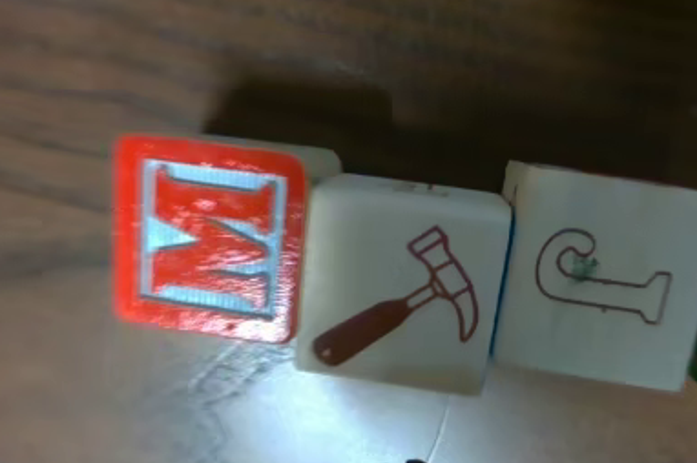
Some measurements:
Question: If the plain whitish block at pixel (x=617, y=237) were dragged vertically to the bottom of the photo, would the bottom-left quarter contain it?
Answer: no

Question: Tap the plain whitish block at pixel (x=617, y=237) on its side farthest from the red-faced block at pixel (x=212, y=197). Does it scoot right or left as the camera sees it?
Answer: left

